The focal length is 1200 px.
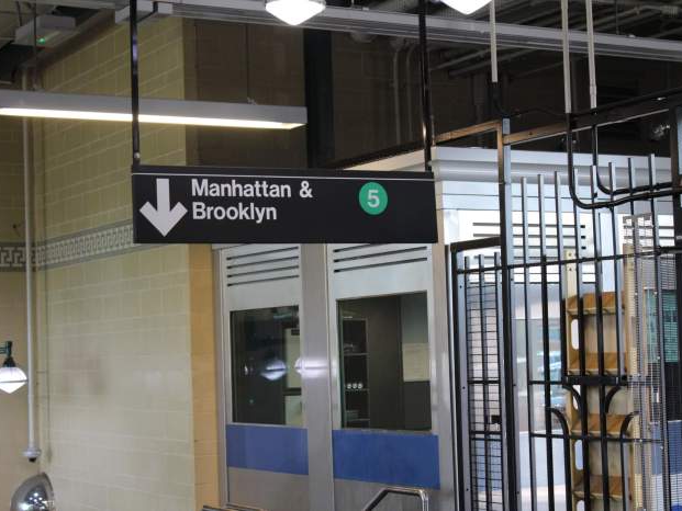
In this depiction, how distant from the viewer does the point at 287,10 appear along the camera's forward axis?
477 centimetres

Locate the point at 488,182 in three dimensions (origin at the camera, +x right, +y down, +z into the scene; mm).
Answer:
(842, -418, 6907)

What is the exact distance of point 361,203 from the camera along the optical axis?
5326 millimetres

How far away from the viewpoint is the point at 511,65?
990 cm

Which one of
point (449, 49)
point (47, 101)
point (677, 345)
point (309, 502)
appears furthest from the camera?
point (449, 49)

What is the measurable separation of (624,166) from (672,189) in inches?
119

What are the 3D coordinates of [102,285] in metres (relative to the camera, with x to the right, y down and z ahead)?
(-1.99, 0.25, 10.02)

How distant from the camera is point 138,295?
9424 mm

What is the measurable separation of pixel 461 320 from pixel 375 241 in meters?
1.38

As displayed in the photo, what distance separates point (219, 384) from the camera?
878 cm

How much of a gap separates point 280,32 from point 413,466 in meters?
3.70

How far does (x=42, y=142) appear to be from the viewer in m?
11.2

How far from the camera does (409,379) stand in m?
7.08

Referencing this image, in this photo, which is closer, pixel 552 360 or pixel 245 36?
pixel 552 360

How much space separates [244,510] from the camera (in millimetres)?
6247

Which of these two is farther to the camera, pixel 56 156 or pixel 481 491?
pixel 56 156

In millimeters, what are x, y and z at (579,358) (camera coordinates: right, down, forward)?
(1046, 451, 5300)

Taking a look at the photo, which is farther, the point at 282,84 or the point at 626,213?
the point at 282,84

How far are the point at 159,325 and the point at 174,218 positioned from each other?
169 inches

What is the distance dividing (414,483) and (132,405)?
330cm

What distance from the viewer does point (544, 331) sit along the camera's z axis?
5.24m

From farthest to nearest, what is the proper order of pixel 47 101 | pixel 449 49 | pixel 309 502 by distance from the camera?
pixel 449 49
pixel 309 502
pixel 47 101

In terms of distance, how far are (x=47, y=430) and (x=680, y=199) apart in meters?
7.86
